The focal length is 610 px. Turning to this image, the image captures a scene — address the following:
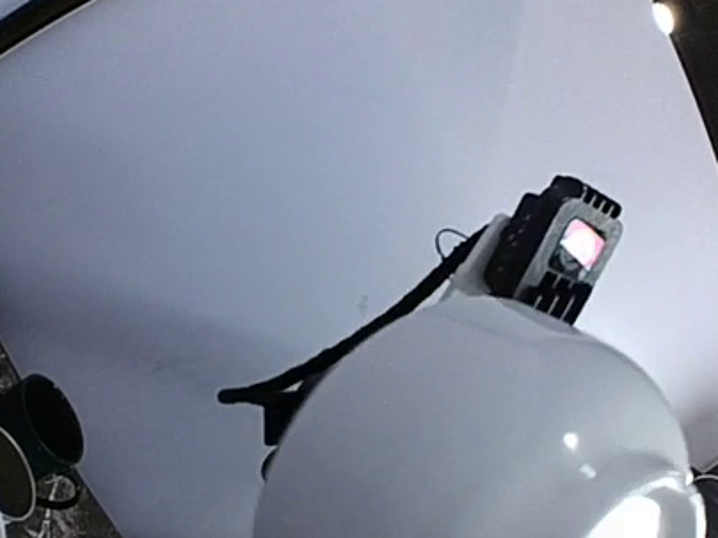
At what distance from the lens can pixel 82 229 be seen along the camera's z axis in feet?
2.22

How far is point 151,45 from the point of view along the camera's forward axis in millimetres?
667

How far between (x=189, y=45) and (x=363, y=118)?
0.23m

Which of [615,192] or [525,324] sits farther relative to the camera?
[615,192]

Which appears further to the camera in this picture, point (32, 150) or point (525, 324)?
point (32, 150)

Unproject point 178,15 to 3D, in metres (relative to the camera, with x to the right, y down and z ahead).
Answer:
(-0.215, -0.305, 0.668)

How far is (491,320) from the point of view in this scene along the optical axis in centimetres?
12.4

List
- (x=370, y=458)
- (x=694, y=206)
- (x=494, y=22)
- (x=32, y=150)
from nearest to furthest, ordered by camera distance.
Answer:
1. (x=370, y=458)
2. (x=32, y=150)
3. (x=494, y=22)
4. (x=694, y=206)

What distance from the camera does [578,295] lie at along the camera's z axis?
218 millimetres

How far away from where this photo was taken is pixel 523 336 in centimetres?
11.9

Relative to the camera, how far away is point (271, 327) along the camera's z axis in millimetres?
717

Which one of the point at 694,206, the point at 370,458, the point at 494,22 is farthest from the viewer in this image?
the point at 694,206

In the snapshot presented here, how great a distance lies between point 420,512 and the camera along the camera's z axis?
3.79 inches

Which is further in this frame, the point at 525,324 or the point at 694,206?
the point at 694,206

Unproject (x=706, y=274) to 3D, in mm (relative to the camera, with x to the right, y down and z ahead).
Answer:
(501, 0, 785)

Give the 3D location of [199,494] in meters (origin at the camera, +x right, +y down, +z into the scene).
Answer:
(-0.206, 0.285, 0.726)

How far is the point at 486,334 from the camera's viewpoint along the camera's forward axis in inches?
4.67

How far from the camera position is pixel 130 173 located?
2.226ft

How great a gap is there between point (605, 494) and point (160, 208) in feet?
2.17

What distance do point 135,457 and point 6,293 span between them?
10.33 inches

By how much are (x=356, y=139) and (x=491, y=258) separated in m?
0.52

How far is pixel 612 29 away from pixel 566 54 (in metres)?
0.09

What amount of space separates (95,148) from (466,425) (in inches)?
26.71
